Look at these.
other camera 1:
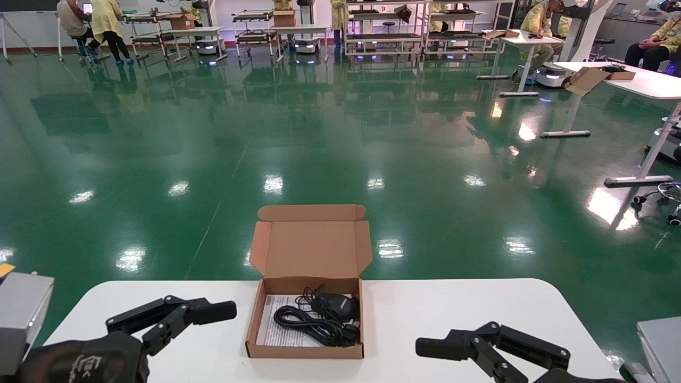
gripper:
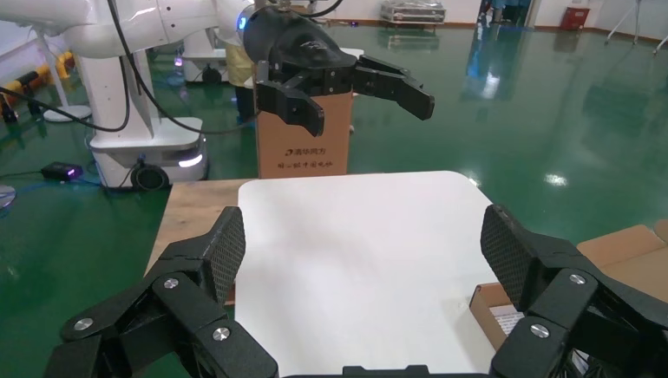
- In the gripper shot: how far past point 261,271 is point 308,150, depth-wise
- around 1.196 m
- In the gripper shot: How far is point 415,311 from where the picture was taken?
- around 0.599 m
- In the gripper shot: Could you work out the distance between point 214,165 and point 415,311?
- around 2.572 m
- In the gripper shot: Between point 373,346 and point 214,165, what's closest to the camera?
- point 373,346
